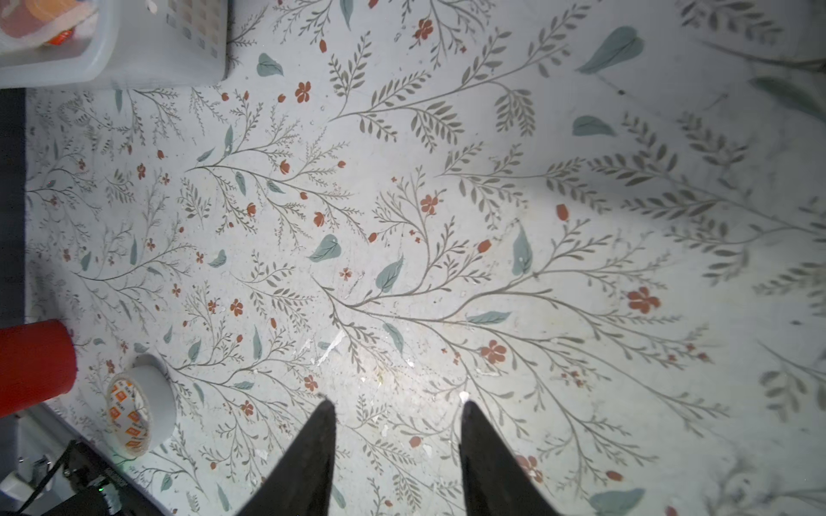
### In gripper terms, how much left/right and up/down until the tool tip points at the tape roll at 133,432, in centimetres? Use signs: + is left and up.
[32.0, -25.5]

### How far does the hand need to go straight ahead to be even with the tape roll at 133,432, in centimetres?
16.3

